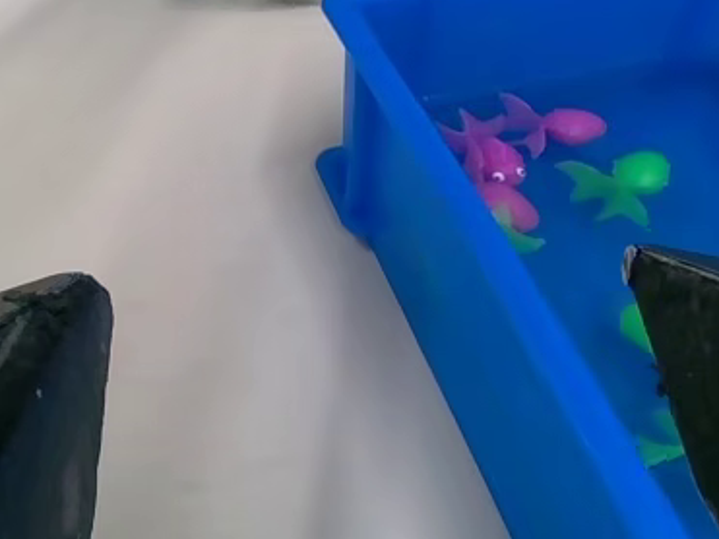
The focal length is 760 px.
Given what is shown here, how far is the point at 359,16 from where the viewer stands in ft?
0.737

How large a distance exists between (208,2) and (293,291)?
176 millimetres

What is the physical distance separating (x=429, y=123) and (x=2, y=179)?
7.01 inches

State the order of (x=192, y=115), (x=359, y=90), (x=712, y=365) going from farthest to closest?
(x=192, y=115) > (x=359, y=90) > (x=712, y=365)

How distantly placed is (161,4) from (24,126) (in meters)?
0.097

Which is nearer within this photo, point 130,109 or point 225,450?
point 225,450

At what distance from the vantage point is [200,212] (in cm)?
27.9

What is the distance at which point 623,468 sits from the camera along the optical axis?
14.4 cm

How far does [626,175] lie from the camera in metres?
0.276

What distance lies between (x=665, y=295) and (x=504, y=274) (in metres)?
0.077

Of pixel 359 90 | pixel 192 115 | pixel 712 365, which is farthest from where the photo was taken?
pixel 192 115

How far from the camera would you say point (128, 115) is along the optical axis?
310 millimetres

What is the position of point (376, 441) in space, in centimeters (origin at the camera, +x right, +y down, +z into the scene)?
(0.5, 5.1, 22.8)

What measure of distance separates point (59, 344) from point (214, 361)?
0.554 ft

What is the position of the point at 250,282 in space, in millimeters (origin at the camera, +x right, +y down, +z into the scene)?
(-38, 4, 260)

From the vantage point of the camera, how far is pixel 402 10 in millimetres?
238

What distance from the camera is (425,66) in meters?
0.258

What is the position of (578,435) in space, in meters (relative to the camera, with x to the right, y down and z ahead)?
(0.042, 0.032, 0.150)

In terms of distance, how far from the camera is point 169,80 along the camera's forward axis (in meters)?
0.325

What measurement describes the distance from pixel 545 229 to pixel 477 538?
4.24 inches

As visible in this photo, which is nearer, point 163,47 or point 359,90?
point 359,90

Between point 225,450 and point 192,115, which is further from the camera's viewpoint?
point 192,115

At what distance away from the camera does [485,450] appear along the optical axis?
21.2cm
